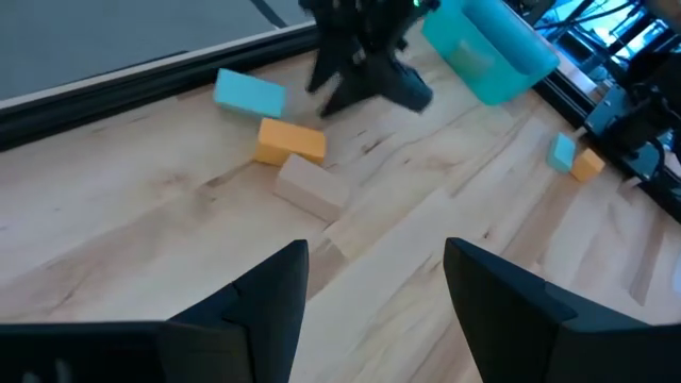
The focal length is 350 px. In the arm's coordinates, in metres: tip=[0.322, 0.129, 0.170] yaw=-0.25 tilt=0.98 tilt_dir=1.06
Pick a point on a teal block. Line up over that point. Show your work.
Teal block: at (245, 94)
Going straight down, the gripper lands at: (269, 346)
Offset right in the picture: about -0.054 m
Offset up in the picture: about 0.209 m
Picture right, in the arm's axes = (cos(yaw), sin(yaw)) = (cos(-0.25), sin(-0.25)) = (0.969, -0.247)
Picture up, in the arm's axes = (-sin(yaw), cos(yaw)) = (0.247, 0.969)
Move = offset right * picture right + offset up * picture up = -0.054 * (0.969, -0.247) + 0.209 * (0.247, 0.969) = (-0.001, 0.216) m
New position = tip + move = (0.322, 0.129) + (-0.001, 0.216) = (0.321, 0.345) m
Length of the move = sqrt((-0.001)^2 + 0.216^2) = 0.216 m
Lined up already (within 0.02 m)? 0.216 >= 0.02, so no
